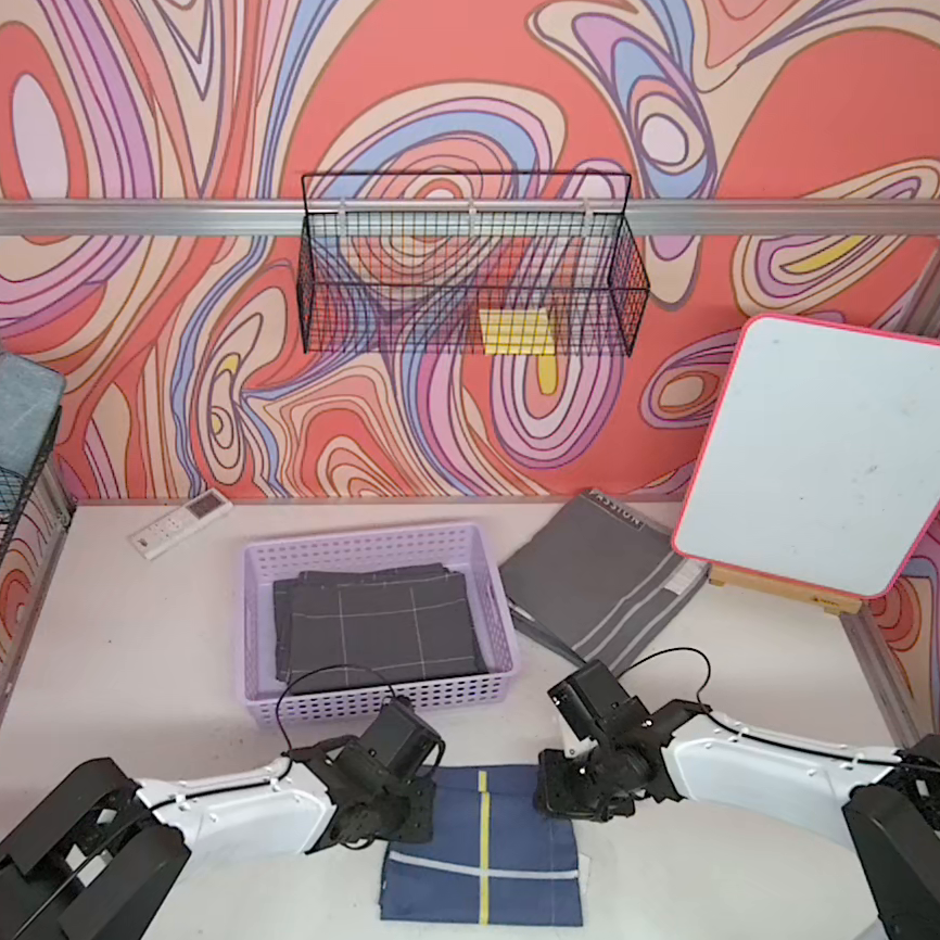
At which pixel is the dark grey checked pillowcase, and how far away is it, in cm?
(409, 623), 105.0 cm
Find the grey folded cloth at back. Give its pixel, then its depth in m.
(595, 560), 1.139 m
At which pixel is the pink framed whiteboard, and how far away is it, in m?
(859, 480), 0.952 m
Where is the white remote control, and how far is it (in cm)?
(204, 509), 120.2 cm
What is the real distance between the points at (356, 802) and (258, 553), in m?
0.499
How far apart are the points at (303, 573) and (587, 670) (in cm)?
48.1
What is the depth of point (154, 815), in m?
0.490
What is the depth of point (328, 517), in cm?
124.4
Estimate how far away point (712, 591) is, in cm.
112.3
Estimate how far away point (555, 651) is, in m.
1.051
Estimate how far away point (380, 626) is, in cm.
104.6
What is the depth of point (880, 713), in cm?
100.3
